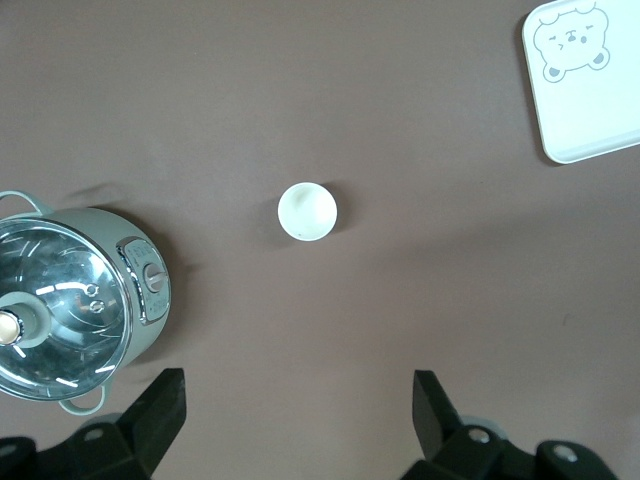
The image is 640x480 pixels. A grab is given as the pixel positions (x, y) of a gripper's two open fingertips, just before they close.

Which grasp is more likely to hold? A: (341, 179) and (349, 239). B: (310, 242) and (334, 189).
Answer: B

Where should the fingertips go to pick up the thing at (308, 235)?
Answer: [[294, 182], [308, 242]]

